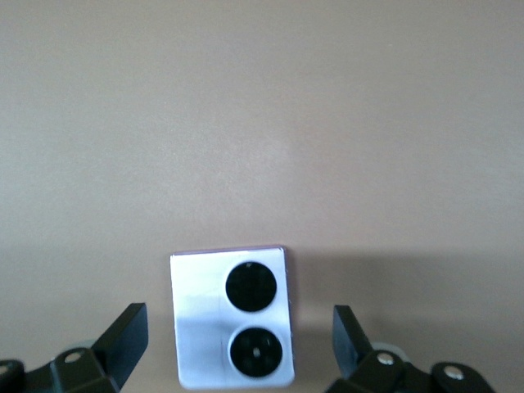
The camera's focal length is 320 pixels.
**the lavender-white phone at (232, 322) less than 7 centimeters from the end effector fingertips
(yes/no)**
yes

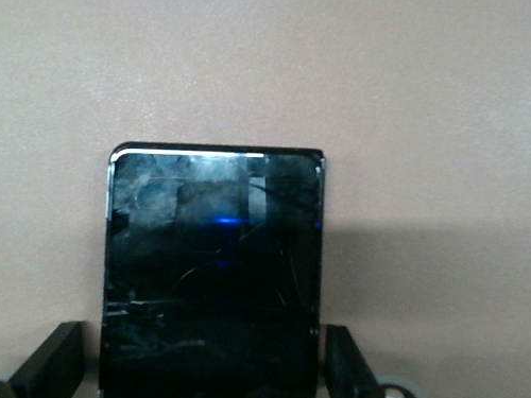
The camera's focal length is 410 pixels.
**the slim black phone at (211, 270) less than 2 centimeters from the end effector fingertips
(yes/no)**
no

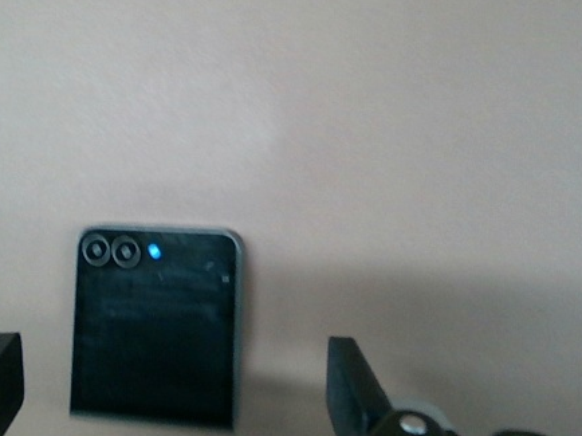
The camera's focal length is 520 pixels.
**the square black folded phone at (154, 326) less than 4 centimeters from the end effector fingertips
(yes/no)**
no

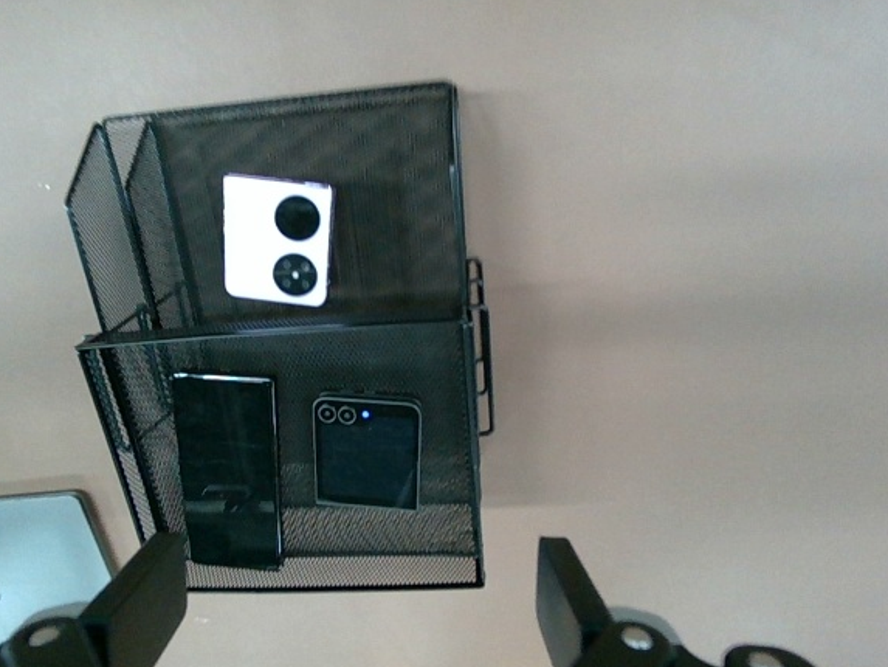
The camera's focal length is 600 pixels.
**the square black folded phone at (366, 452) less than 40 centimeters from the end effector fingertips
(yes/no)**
yes

